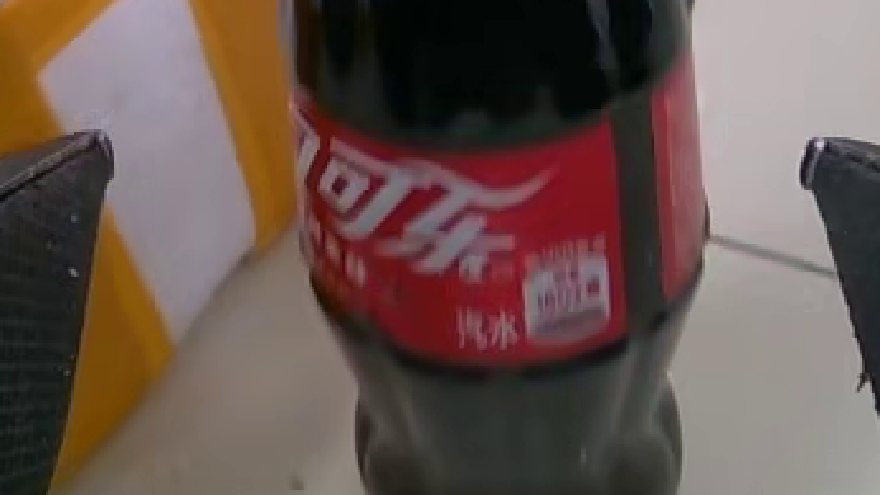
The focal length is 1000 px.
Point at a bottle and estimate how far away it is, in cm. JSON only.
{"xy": [480, 138], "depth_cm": 10.4}
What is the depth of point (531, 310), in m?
0.115
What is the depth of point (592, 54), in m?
0.100
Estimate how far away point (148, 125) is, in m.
0.174
